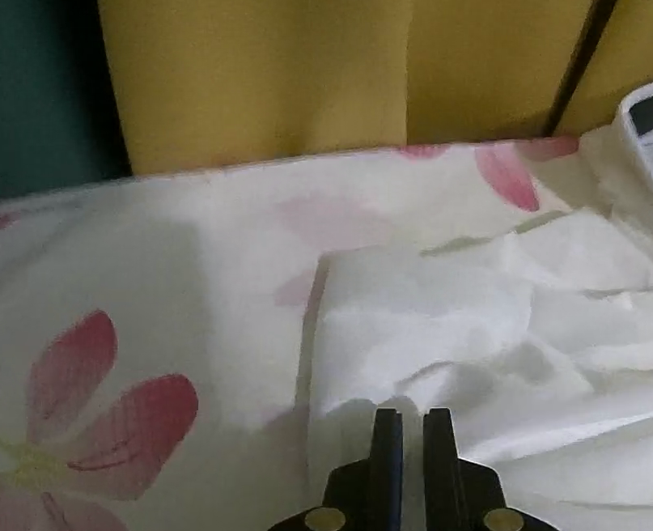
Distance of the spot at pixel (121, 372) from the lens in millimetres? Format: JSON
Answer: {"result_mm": 152}
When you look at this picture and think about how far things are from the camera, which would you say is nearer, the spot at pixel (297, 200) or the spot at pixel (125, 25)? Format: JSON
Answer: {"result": "spot at pixel (125, 25)"}
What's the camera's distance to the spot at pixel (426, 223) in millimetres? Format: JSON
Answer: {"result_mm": 203}
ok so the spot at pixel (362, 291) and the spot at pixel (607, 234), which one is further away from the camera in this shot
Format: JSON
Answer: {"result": "spot at pixel (607, 234)"}
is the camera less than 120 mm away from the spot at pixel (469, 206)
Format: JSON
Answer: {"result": false}
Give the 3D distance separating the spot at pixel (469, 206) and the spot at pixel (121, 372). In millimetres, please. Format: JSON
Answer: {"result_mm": 156}
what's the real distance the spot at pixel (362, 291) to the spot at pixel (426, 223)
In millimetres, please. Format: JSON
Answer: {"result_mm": 49}
